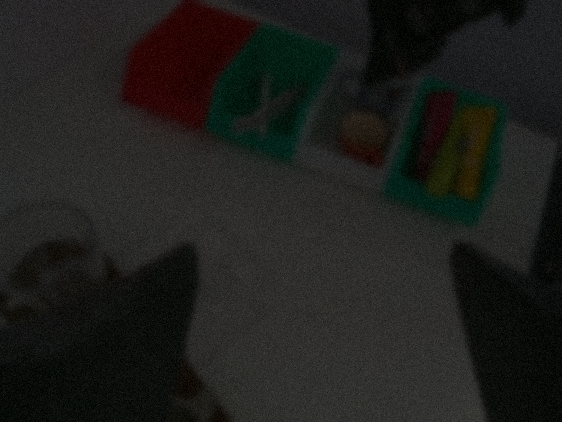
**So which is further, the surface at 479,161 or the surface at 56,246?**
The surface at 479,161.

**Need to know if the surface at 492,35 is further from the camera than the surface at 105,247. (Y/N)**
Y.

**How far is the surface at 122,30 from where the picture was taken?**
0.726 metres.

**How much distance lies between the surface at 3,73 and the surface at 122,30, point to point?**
0.197 metres.

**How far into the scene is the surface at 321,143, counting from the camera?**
0.589 metres.

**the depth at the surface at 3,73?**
0.598 metres.

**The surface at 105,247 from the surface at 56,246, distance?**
0.075 metres.

